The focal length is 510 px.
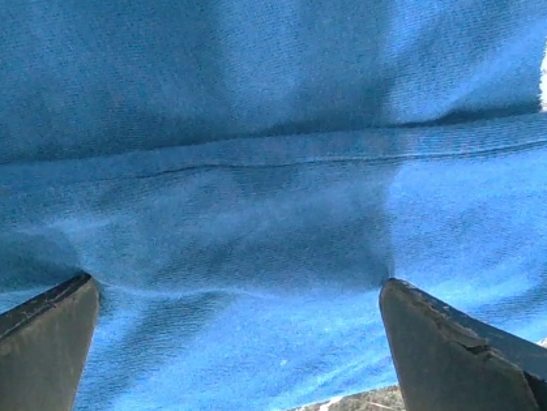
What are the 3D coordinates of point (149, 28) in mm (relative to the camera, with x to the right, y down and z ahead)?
(-26, -38, 108)

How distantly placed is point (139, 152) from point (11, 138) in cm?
2.9

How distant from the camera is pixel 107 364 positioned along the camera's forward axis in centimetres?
15.8

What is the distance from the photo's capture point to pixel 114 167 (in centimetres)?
12.1

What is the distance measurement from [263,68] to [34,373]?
0.276 ft

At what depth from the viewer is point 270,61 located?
117 mm

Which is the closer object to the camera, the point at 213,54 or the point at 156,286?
the point at 213,54

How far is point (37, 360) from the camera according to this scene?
105 mm

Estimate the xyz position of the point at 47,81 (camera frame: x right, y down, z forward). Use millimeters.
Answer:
(-49, -27, 108)

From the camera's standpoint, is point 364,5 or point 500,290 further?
point 500,290

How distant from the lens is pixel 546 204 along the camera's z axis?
0.161 m

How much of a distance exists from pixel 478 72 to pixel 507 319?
3.94 inches

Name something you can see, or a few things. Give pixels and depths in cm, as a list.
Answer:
- cloth (214,63): 11.4 cm

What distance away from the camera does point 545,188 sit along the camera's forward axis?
158 millimetres

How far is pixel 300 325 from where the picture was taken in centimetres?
16.8

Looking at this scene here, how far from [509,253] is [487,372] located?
93 millimetres

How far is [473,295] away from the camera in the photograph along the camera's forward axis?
0.586 feet
